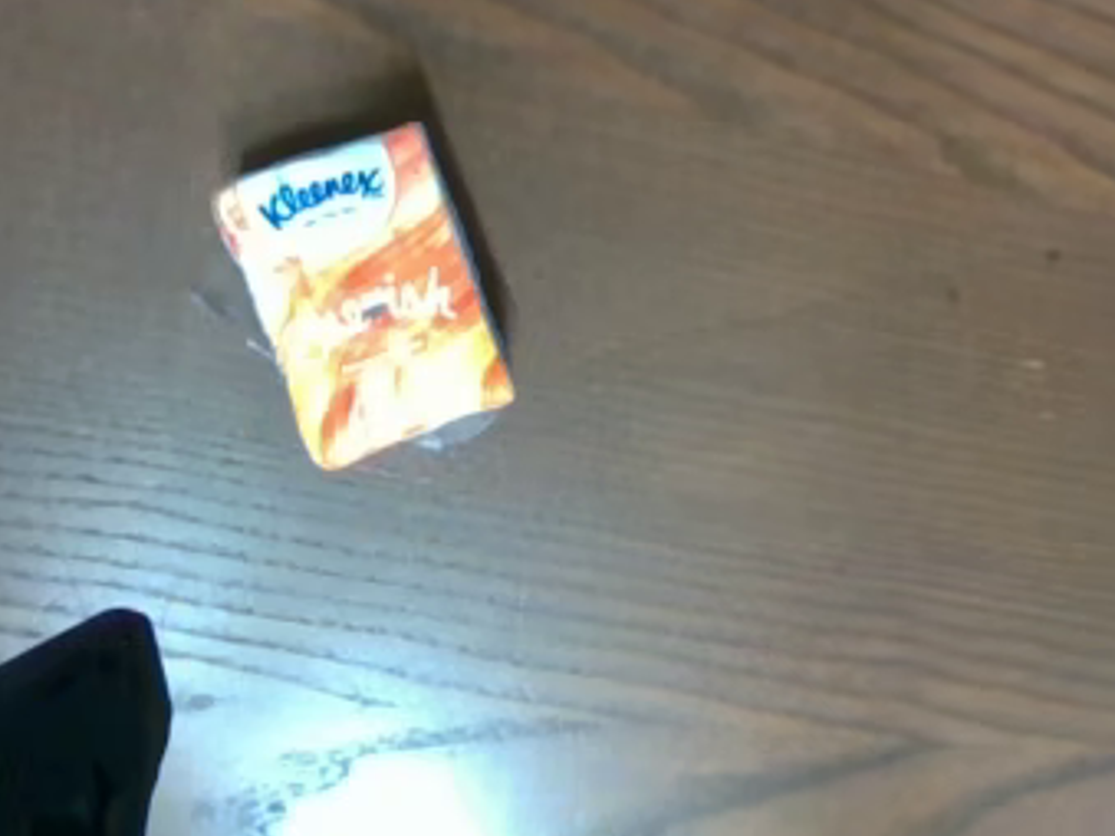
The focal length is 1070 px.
For a 20 millimetres opening, is the small orange tissue pack narrow enough?
Answer:
No
